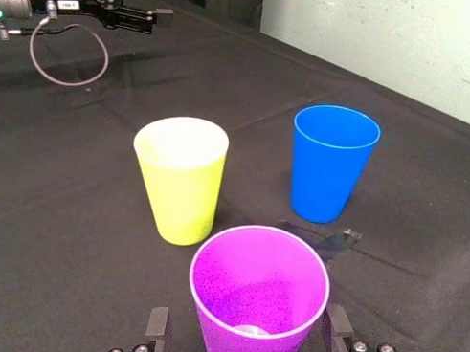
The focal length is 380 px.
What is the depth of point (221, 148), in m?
0.253
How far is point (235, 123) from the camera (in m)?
0.439
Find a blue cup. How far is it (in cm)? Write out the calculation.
Location: (335, 137)
Edges: (294, 210), (347, 108)
Apparent size = sqrt((347 - 294)^2 + (210 - 108)^2) = 115 px
Real size ≈ 9.4 cm
Depth = focal length * real size / apparent size = 380 * 9.4 / 115 = 31.1 cm
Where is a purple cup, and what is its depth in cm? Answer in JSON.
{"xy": [258, 282], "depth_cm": 21.7}
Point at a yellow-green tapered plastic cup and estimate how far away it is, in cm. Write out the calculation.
Location: (182, 151)
Edges: (146, 190), (223, 168)
Apparent size = sqrt((223 - 146)^2 + (190 - 168)^2) = 80 px
Real size ≈ 5.6 cm
Depth = focal length * real size / apparent size = 380 * 5.6 / 80 = 26.6 cm
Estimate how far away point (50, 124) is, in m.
0.422
